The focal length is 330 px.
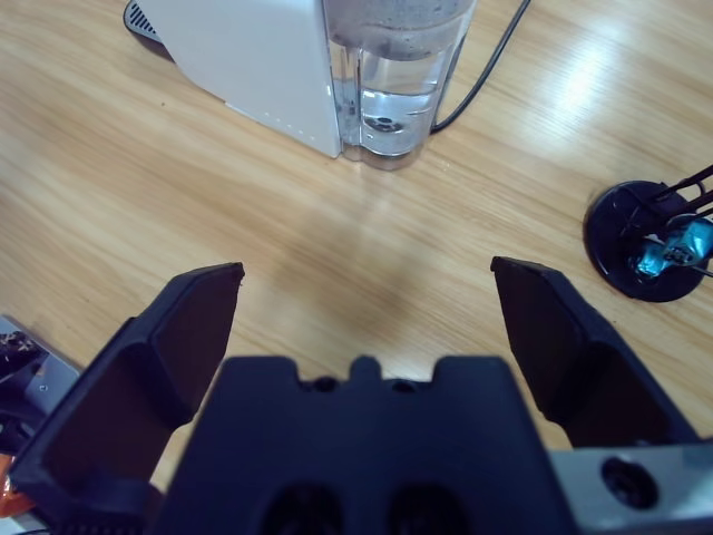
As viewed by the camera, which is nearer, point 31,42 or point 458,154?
point 458,154

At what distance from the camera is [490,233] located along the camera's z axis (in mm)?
297

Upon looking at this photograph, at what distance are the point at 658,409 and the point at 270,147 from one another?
1.083 ft

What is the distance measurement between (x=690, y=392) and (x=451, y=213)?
0.250 meters

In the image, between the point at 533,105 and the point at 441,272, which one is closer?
the point at 441,272

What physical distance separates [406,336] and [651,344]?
208 mm

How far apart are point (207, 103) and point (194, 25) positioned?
95 mm

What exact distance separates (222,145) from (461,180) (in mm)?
229

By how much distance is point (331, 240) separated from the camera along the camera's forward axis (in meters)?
0.297

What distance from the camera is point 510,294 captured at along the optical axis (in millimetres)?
113

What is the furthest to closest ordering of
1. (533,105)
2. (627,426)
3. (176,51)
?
(533,105) > (176,51) > (627,426)

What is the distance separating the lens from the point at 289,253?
0.294 meters

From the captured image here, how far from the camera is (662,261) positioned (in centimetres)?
25.0

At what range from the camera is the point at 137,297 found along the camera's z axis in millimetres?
287

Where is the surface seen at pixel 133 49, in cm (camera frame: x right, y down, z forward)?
(-24.3, -24.4, 33.8)

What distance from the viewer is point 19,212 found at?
0.303m

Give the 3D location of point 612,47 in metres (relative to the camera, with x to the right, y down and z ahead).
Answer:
(0.257, -0.245, 0.334)

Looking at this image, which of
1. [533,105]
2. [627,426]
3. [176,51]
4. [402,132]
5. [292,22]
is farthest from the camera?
[533,105]

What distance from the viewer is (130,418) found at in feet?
0.243

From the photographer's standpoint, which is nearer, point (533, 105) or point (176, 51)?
point (176, 51)

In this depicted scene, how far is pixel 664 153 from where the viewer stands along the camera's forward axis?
0.311 metres

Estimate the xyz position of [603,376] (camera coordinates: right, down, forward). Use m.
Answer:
(0.055, 0.022, 0.076)

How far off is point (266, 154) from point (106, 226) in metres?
0.160
